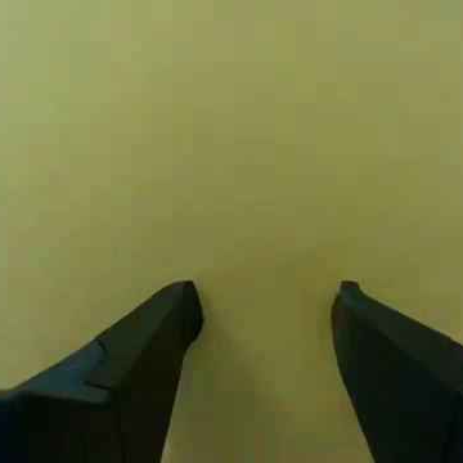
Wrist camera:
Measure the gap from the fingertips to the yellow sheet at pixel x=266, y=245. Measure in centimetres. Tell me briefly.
roughly 1.8cm

